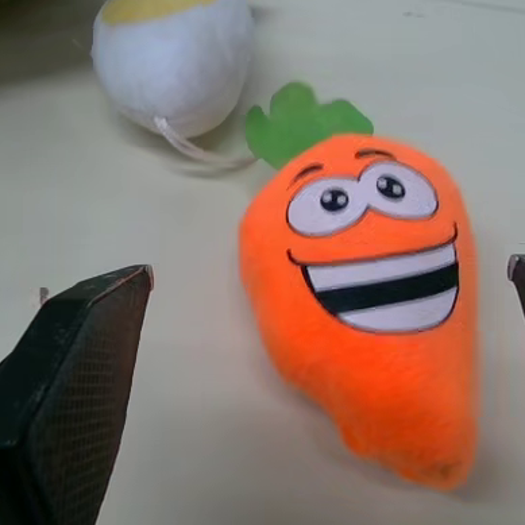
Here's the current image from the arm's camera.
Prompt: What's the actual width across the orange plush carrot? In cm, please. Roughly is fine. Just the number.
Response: 6

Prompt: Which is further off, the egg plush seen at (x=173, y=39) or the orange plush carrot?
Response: egg plush

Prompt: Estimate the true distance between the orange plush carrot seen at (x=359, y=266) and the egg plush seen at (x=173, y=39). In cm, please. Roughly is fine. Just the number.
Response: 11

